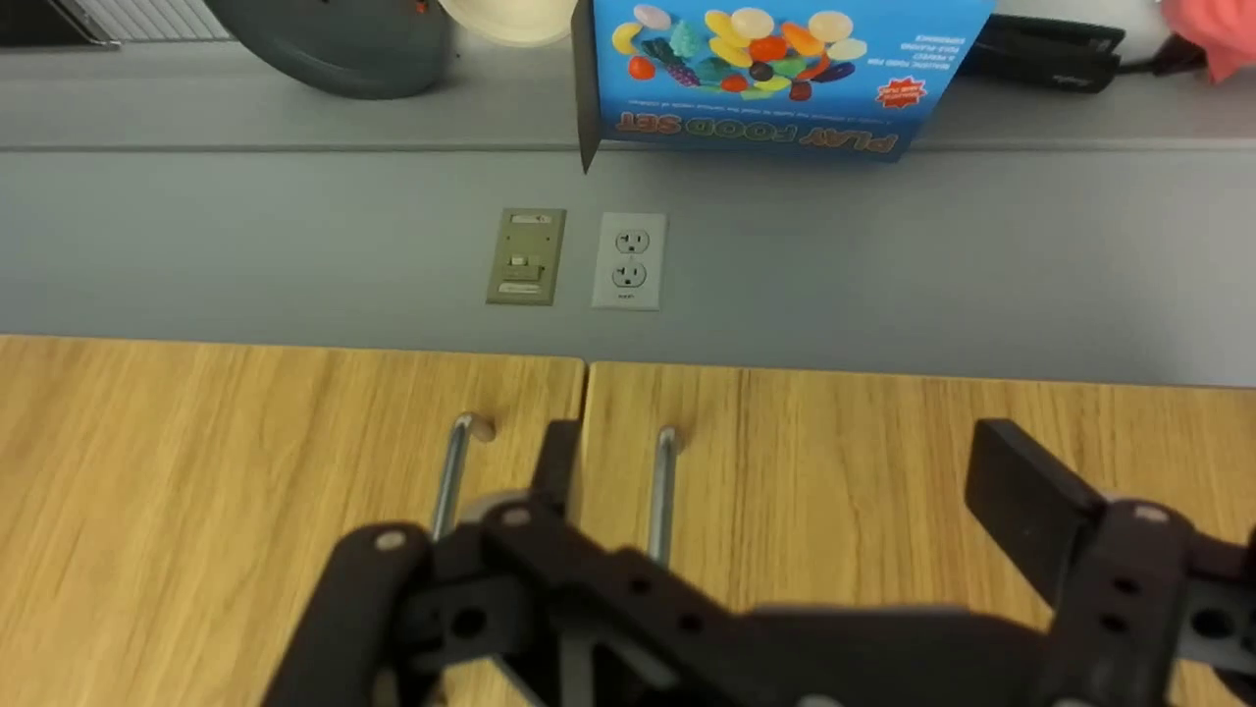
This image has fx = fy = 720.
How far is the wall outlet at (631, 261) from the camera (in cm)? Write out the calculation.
Physical span ≈ 6.7 cm
Opposite edges: (597, 258), (661, 264)
Span in pixels = √((661 − 597)² + (264 − 258)²) = 64 px
Depth = focal length × physical span / span in pixels = 720 × 6.7 / 64 = 75.4 cm
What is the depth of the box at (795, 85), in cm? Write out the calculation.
Physical span ≈ 29.6 cm
Opposite edges: (577, 85), (947, 85)
Span in pixels = 947 − 577 = 370 px
Depth = focal length × physical span / span in pixels = 720 × 29.6 / 370 = 57.6 cm
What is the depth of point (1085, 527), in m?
0.120
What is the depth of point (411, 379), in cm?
30.6
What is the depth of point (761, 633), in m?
0.082
